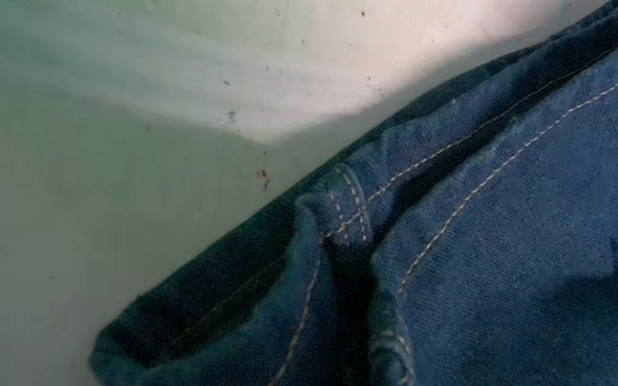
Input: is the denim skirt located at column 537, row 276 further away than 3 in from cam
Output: yes
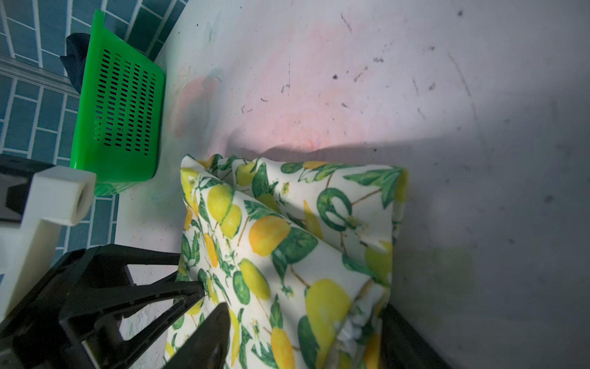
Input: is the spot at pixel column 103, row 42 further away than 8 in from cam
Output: yes
